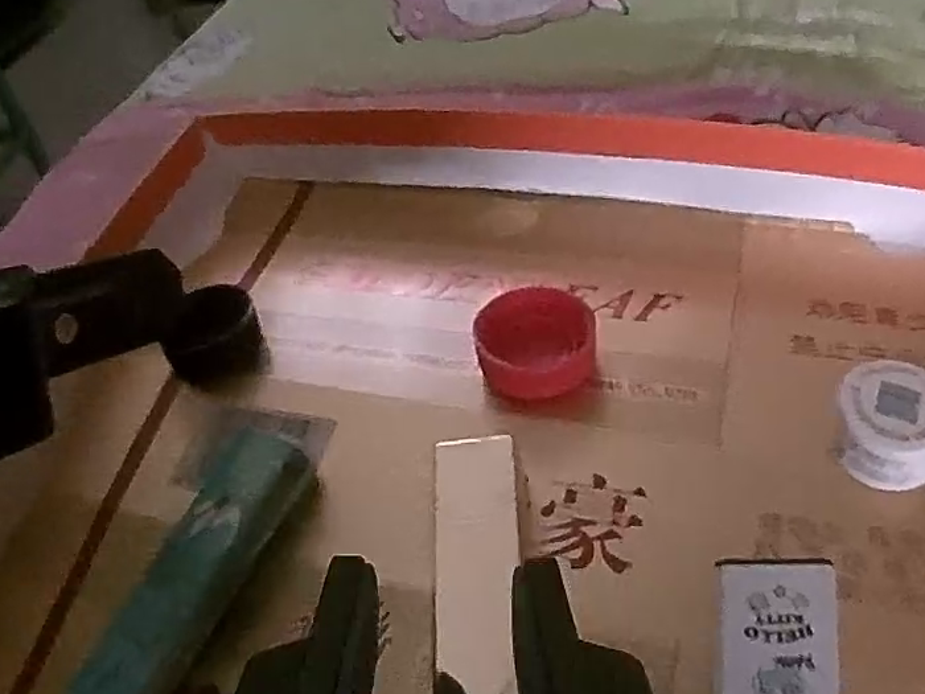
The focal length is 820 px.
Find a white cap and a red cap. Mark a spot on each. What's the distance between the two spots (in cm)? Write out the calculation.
White cap: at (895, 410), depth ≈ 16.2 cm
Red cap: at (534, 339), depth ≈ 19.9 cm
Gap in the image plane ≈ 7.9 cm
Depth gap = 19.9 - 16.2 = 3.7 cm
Total distance = √(gap in the image plane² + depth gap²) = √(7.9² + 3.7²) = 8.7 cm
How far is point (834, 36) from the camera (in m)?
0.30
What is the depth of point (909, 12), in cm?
30.6
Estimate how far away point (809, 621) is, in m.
0.14
